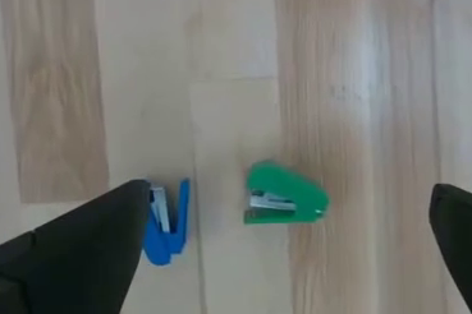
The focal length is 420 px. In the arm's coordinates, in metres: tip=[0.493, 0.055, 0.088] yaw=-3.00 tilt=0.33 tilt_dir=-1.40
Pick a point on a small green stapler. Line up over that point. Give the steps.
Small green stapler: at (283, 194)
Spot straight below the gripper: (279, 162)
Gap right in the image ~ 0.001 m
Gap up in the image ~ -0.014 m
Image right, in the arm's axes = (cos(yaw), sin(yaw)) = (cos(-3.00), sin(-3.00)) = (-0.990, -0.141)
Image up, in the arm's axes = (-sin(yaw), cos(yaw)) = (0.141, -0.990)
Move = gap right * image right + gap up * image up = 0.001 * (-0.990, -0.141) + (-0.014) * (0.141, -0.990) = (-0.003, 0.014) m
Goal = tip + move = (0.493, 0.055) + (-0.003, 0.014) = (0.490, 0.069) m
Distance to move = sqrt((-0.003)**2 + 0.014**2) = 0.014 m
Lined up before the move (within 0.02 m)? 0.014 < 0.02, so yes
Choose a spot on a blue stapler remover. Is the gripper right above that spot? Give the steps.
Blue stapler remover: at (166, 225)
Spot straight below the gripper: (279, 162)
Gap right in the image ~ -0.053 m
Gap up in the image ~ -0.029 m
Image right, in the arm's axes = (cos(yaw), sin(yaw)) = (cos(-3.00), sin(-3.00)) = (-0.990, -0.141)
Image up, in the arm's axes = (-sin(yaw), cos(yaw)) = (0.141, -0.990)
Move = gap right * image right + gap up * image up = -0.053 * (-0.990, -0.141) + (-0.029) * (0.141, -0.990) = (0.048, 0.036) m
Goal = tip + move = (0.493, 0.055) + (0.048, 0.036) = (0.541, 0.091) m
Distance to move = sqrt(0.048**2 + 0.036**2) = 0.060 m
Lined up (within 0.02 m)? 0.060 >= 0.02, so no
